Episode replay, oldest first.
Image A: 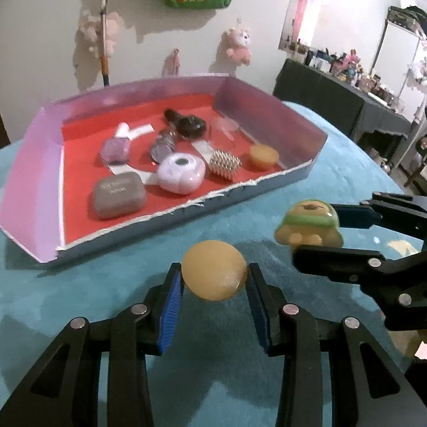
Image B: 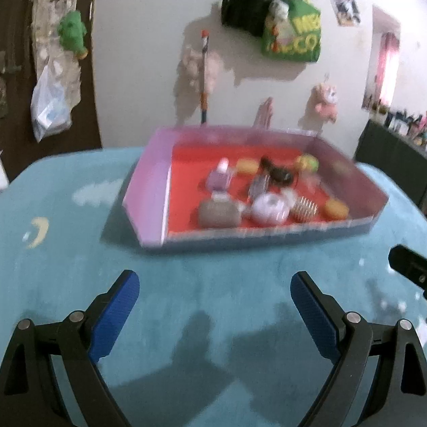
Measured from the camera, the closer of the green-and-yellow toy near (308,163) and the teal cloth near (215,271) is the teal cloth.
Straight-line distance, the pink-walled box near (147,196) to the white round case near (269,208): 0.145 meters.
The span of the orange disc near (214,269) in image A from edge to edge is 0.037 meters.
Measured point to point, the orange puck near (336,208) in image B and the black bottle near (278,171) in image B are 0.113 meters apart.
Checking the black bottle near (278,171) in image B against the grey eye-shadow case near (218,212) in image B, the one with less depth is the grey eye-shadow case.
